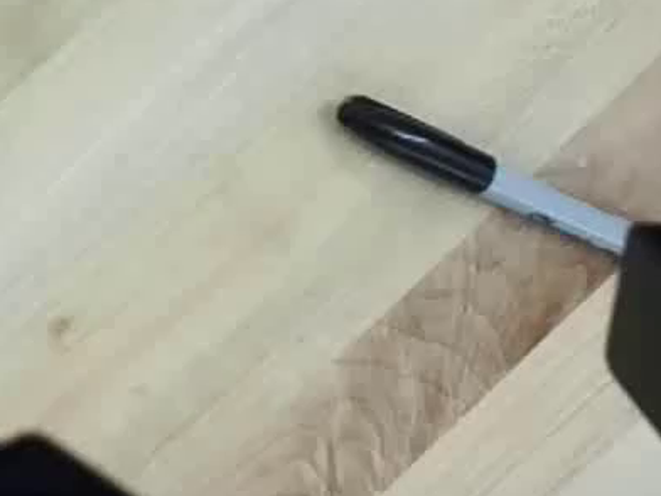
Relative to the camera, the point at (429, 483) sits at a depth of 16.1 inches.
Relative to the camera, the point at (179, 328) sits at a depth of 14.6 inches.
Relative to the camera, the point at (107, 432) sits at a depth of 14.4 inches.
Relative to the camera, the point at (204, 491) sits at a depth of 15.0 inches.
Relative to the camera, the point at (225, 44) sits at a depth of 14.4 inches.
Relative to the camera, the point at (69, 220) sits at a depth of 13.9 inches.
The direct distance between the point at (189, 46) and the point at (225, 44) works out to 0.4 inches.
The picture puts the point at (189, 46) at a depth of 14.2 inches.
